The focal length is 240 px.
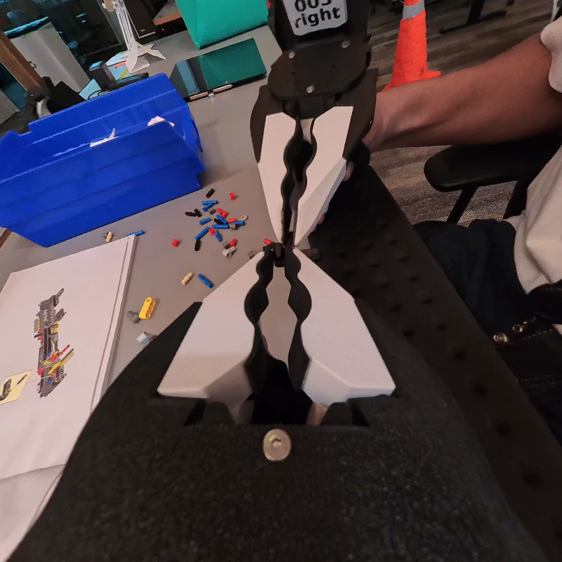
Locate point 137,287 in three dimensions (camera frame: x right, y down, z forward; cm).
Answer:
(-17.2, 0.8, 28.4)

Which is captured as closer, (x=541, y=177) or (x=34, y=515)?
(x=34, y=515)

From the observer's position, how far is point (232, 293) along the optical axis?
0.101 metres

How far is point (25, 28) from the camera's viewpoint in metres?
3.224

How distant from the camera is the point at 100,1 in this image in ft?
14.539

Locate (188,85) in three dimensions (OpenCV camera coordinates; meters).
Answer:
(-0.255, -0.541, 0.652)

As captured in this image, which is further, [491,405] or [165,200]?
[165,200]

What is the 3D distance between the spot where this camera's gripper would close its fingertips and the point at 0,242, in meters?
0.549

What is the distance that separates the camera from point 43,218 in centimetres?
33.0

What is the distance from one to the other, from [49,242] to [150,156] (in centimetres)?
21.9

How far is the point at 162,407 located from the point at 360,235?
218 mm

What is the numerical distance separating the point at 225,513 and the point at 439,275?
21.3 centimetres

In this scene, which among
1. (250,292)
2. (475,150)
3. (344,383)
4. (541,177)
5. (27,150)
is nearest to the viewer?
(344,383)

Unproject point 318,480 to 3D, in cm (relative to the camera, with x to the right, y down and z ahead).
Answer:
(0.7, 3.8, 4.5)

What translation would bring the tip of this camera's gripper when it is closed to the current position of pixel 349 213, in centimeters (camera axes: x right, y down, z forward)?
(7.3, -5.7, 9.9)

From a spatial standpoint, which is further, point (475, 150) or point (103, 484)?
point (475, 150)

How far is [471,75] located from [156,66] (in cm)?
110.1

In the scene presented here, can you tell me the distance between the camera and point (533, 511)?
117mm

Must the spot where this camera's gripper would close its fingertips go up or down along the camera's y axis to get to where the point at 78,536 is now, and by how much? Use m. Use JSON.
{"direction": "down", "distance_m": 0.056}

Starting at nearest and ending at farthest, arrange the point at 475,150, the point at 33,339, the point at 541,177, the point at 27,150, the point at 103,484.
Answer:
the point at 103,484
the point at 541,177
the point at 33,339
the point at 475,150
the point at 27,150

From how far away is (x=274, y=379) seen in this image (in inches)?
7.42

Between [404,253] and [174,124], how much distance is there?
47.6 cm

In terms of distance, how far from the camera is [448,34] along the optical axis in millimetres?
2188

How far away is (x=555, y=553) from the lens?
0.109 metres

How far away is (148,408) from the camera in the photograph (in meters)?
0.060

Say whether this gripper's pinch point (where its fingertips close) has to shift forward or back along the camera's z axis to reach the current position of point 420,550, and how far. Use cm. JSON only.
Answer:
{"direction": "back", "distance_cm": 11.5}

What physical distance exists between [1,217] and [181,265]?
0.256 meters
